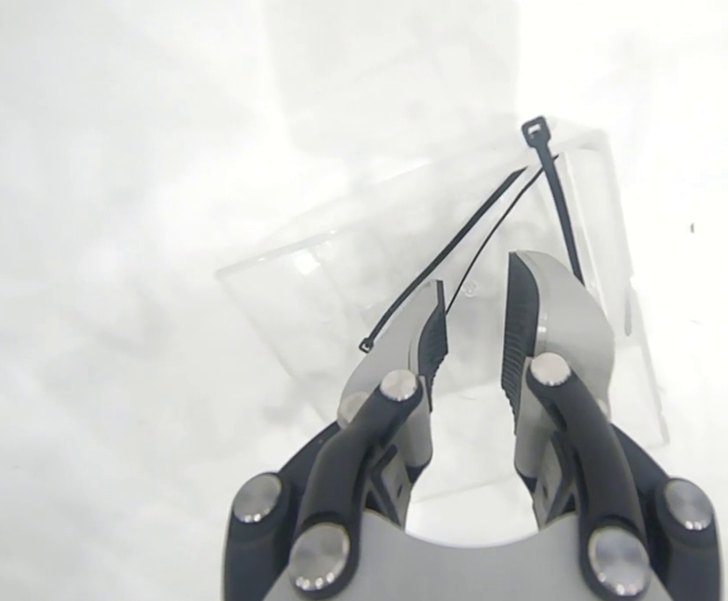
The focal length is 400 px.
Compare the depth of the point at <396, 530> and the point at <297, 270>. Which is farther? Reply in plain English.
Between the point at <396, 530> and the point at <297, 270>, the greater distance from the camera belongs to the point at <297, 270>.

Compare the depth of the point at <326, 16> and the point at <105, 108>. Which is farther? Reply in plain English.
Between the point at <326, 16> and the point at <105, 108>, the greater distance from the camera belongs to the point at <105, 108>.

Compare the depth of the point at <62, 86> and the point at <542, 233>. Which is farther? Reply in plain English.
Between the point at <62, 86> and the point at <542, 233>, the greater distance from the camera belongs to the point at <62, 86>.

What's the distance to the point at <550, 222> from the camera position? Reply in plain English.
The point at <550, 222> is at a depth of 11.7 centimetres.

